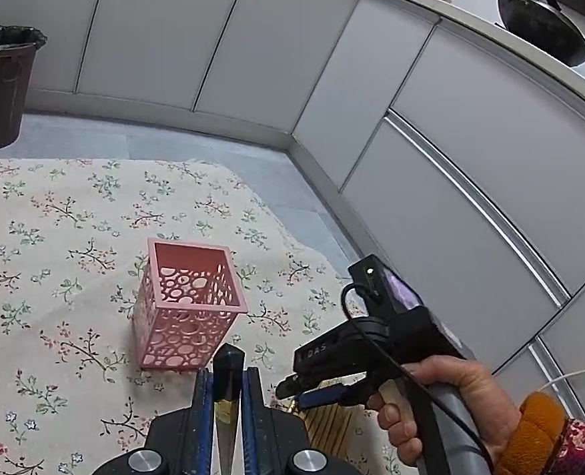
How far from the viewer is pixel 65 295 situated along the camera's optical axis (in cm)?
36.2

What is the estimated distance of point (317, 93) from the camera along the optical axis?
1.453 meters

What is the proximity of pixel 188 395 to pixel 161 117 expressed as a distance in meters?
1.166

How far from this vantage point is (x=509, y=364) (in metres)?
0.789

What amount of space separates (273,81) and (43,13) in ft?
2.642

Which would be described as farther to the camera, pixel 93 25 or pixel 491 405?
pixel 93 25

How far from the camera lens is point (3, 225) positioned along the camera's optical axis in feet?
1.279

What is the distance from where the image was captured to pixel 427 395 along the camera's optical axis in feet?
0.819

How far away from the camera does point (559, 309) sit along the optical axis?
0.712 metres

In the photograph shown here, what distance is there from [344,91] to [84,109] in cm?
85.9

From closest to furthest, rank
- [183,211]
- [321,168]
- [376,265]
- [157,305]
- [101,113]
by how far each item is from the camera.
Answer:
[157,305] < [376,265] < [183,211] < [101,113] < [321,168]

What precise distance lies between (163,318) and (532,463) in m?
0.305

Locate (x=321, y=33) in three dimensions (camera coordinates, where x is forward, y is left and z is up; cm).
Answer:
(132.3, -12.4, 71.7)

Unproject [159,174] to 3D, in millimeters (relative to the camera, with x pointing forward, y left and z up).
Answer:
(587, 196, 97)

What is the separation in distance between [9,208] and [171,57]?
940 millimetres

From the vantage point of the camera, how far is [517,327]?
79.1cm

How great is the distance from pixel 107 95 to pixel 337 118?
759 mm

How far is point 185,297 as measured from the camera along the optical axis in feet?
1.317

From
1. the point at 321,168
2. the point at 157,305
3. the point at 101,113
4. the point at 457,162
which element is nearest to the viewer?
the point at 157,305

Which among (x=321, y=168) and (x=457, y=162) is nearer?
(x=457, y=162)

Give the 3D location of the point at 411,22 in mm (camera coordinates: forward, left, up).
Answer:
(1080, -376, 646)

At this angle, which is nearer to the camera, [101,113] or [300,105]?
[101,113]

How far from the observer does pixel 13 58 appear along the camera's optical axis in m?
0.753
